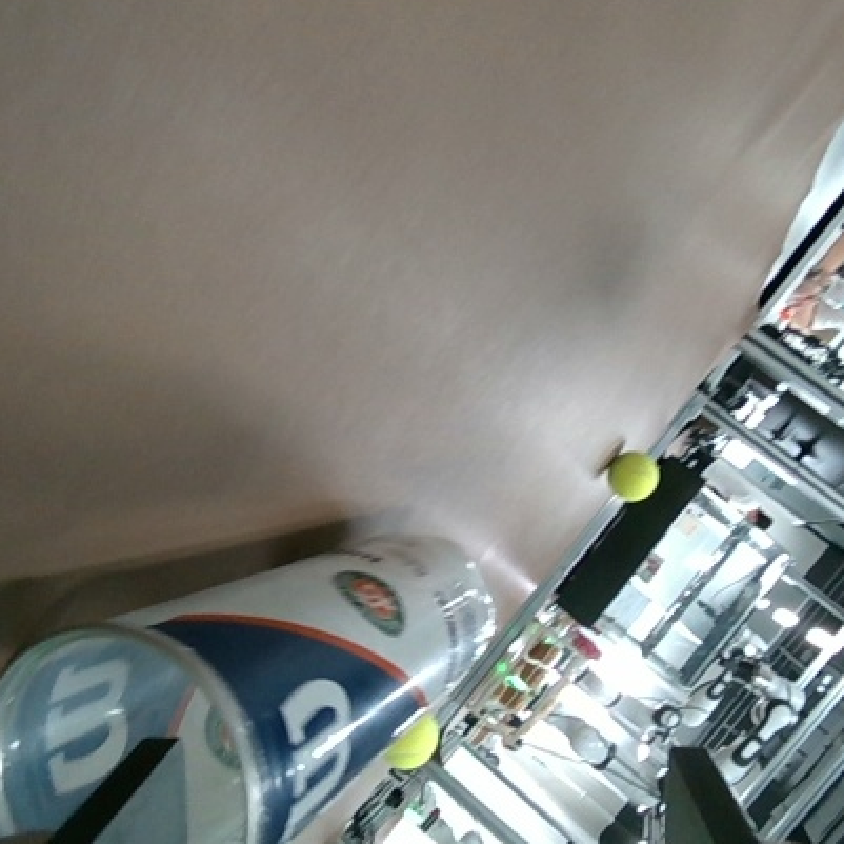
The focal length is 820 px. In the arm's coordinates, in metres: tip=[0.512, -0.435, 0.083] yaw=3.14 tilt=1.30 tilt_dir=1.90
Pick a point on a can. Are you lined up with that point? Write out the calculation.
Can: at (251, 695)
Going straight down, the gripper lands at: (109, 507)
Gap right in the image ~ -0.011 m, ignoring height (the point only appears right of the landing spot because of the viewpoint)
Gap up in the image ~ -0.017 m
Image right, in the arm's axes = (cos(yaw), sin(yaw)) = (cos(3.14), sin(3.14)) = (-1.000, 0.002)
Image up, in the arm's axes = (-sin(yaw), cos(yaw)) = (-0.002, -1.000)
Move = gap right * image right + gap up * image up = -0.011 * (-1.000, 0.002) + (-0.017) * (-0.002, -1.000) = (0.011, 0.017) m
Target = tip + move = (0.512, -0.435) + (0.011, 0.017) = (0.523, -0.418) m
Distance to move = sqrt(0.011**2 + 0.017**2) = 0.02025 m
Lined up (within 0.02 m)? 0.02025 >= 0.02, so no
